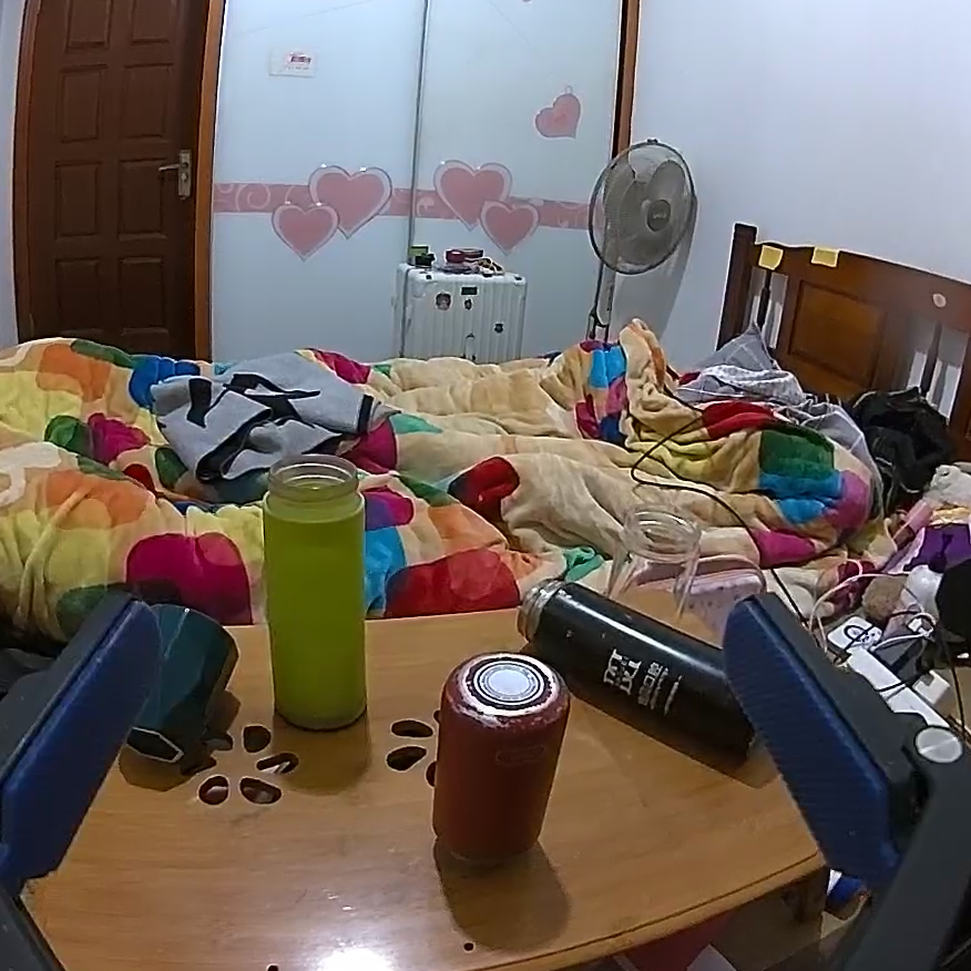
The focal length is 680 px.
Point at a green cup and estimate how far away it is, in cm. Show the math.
Pixel: (317, 594)
Edge pixels: (264, 596), (364, 594)
Span in the image = √((364 − 264)² + (596 − 594)²) = 100 px
True span ≈ 6.2 cm
Depth = focal length × true span ÷ span in the image = 680 × 6.2 ÷ 100 = 42.2 cm
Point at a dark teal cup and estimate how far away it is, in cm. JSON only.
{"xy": [190, 666], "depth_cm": 39.2}
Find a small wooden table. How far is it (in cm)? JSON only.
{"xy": [334, 899], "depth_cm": 29.5}
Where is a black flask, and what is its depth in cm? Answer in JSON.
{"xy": [639, 677], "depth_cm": 44.4}
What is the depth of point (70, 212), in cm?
260.4
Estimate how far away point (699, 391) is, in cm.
111.5
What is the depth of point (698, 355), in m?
2.159
